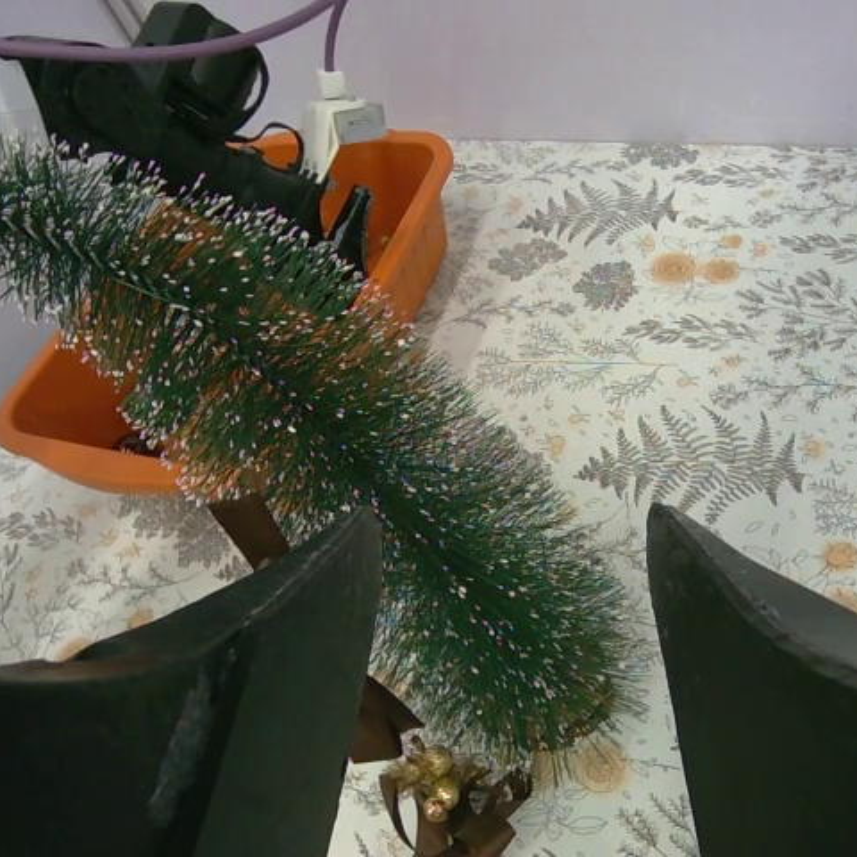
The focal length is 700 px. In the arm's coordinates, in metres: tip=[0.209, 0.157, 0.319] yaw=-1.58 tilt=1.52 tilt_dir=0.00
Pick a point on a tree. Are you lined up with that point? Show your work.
Tree: at (350, 438)
Spot straight below the gripper: (656, 794)
Gap right in the picture ≈ -0.067 m
Gap up in the picture ≈ 0.066 m
Picture right, in the arm's axes = (cos(yaw), sin(yaw)) = (cos(-1.58), sin(-1.58)) = (-0.009, -1.000)
Picture up, in the arm's axes = (-sin(yaw), cos(yaw)) = (1.000, -0.009)
Move = gap right × picture right + gap up × picture up = -0.067 × (-0.009, -1.000) + 0.066 × (1.000, -0.009) = (0.067, 0.066) m
New position = tip + move = (0.209, 0.157) + (0.067, 0.066) = (0.276, 0.223) m
Length of the move = √(0.067² + 0.066²) = 0.094 m
Lined up (within 0.02 m)? 0.094 ≥ 0.02, so no
